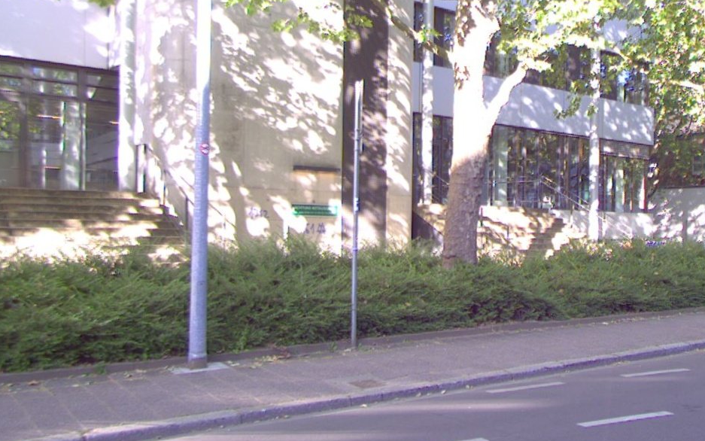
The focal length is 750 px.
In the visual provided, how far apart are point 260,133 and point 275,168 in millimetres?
828

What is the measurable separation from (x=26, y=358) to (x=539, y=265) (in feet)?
28.8

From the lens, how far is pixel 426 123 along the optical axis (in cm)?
2141

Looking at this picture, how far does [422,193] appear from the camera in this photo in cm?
2121

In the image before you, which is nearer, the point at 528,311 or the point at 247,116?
the point at 528,311

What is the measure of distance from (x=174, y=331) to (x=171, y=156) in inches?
369

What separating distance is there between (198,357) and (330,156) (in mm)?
10794

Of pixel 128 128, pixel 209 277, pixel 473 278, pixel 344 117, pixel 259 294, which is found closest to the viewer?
pixel 259 294

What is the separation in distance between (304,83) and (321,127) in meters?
1.07

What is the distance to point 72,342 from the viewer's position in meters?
7.98

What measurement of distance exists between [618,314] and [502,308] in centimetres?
250

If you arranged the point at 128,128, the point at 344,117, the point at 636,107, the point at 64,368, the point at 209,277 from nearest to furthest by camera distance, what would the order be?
the point at 64,368
the point at 209,277
the point at 128,128
the point at 344,117
the point at 636,107

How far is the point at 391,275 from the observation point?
10.6 m

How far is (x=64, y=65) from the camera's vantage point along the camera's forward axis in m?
20.4

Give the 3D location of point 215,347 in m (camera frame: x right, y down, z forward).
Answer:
(-1.50, 1.37, 8.64)

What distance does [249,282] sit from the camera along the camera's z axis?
374 inches

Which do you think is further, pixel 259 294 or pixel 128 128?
pixel 128 128

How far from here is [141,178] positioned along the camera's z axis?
58.7 ft

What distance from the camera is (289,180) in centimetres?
1804

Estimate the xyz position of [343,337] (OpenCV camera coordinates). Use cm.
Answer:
(-10, 142, 947)

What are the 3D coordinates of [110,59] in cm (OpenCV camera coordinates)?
(-614, -401, 2042)

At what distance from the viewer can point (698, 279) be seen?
1347 cm

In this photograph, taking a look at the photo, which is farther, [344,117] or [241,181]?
[344,117]
